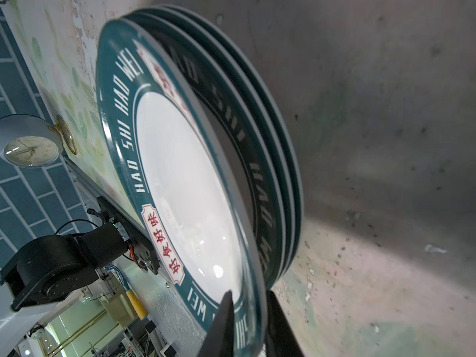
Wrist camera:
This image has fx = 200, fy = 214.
Report fingertip-to-top plate located at (184, 185) range. Give it in millimeters.
It's 87mm.
